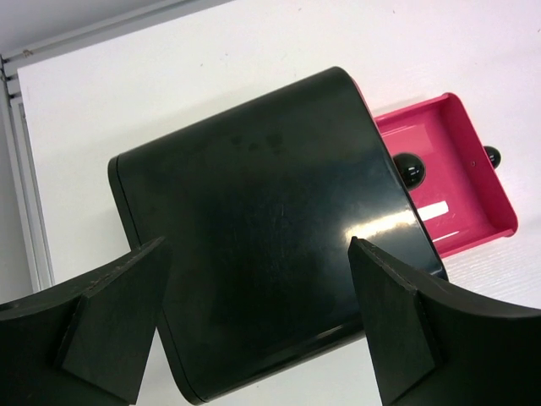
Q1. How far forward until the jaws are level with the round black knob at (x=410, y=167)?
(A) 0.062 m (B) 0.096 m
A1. (B)

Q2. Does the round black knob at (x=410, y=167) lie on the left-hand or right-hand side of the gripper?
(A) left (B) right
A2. (B)

